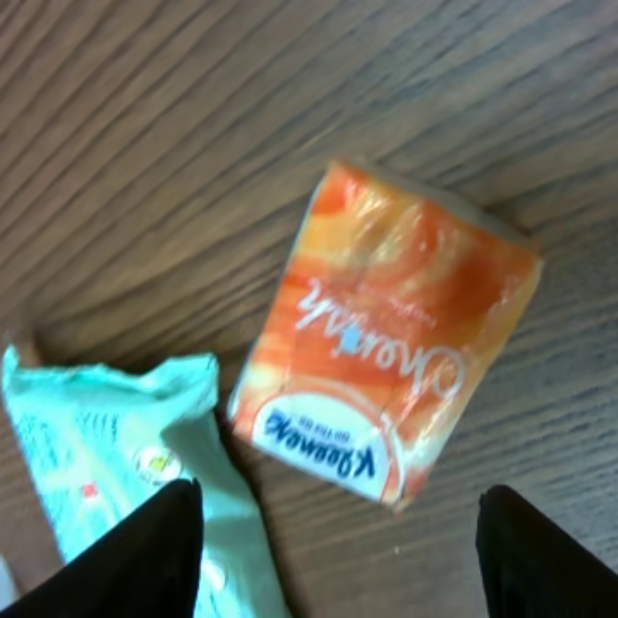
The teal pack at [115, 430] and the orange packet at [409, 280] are 8.6 cm apart.
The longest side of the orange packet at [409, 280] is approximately 7.5 cm.
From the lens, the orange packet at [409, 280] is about 12.3 cm away.
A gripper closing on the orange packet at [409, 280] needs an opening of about 5.0 cm.
